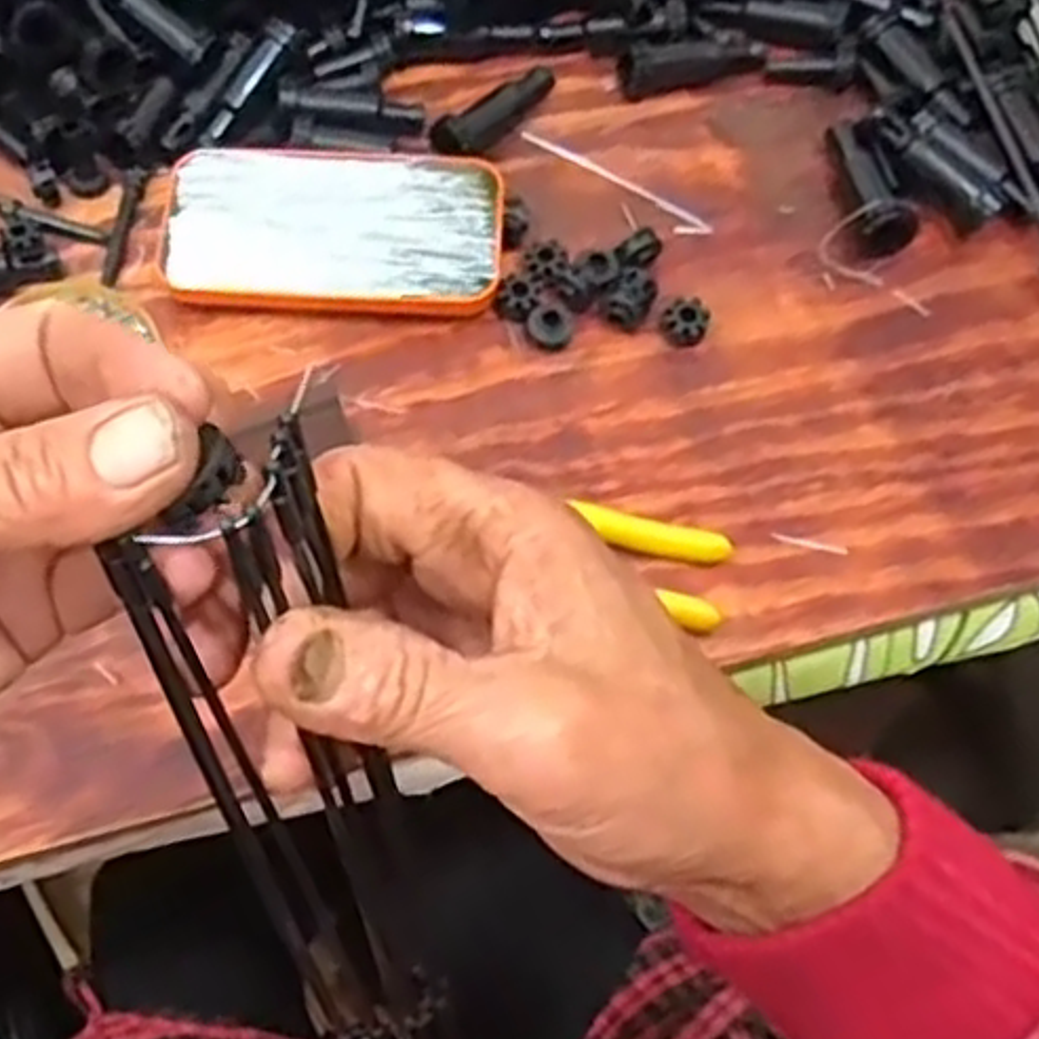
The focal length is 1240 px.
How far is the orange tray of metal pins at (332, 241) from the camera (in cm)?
53.5
